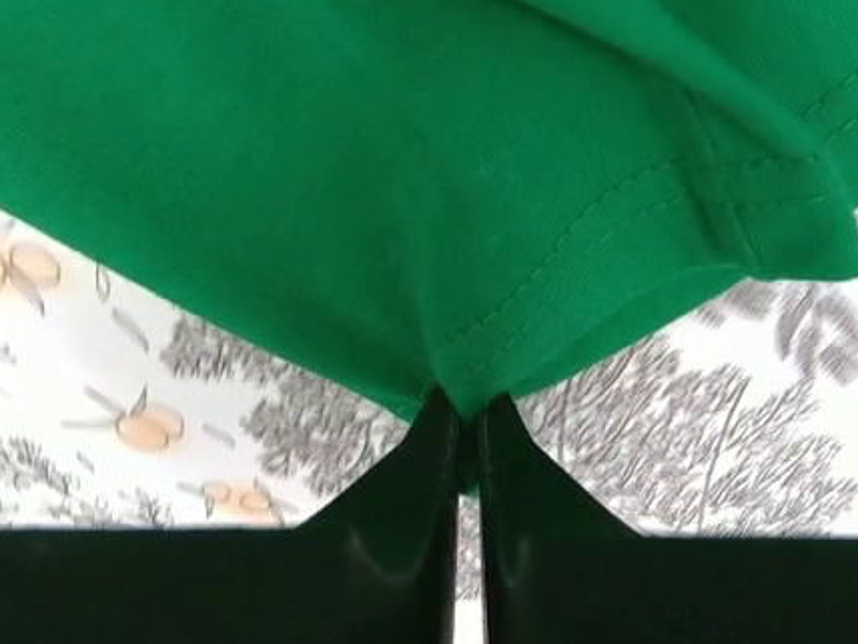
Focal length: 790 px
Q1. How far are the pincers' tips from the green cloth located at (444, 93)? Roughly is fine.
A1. approx 6 centimetres

